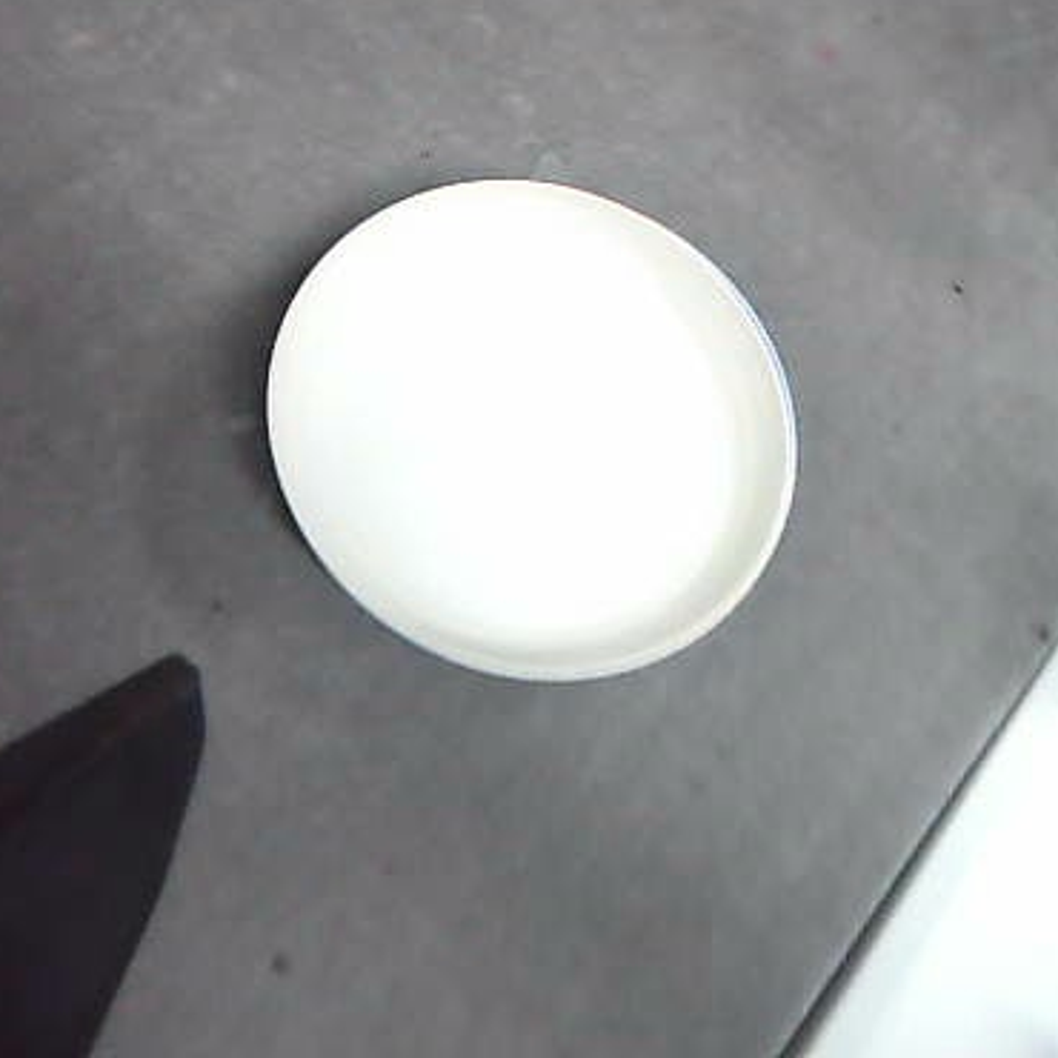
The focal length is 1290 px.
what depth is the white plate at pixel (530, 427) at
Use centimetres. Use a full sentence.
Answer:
The camera sees the white plate at pixel (530, 427) at a depth of 51.2 cm.
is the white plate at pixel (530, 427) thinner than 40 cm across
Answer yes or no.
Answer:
yes
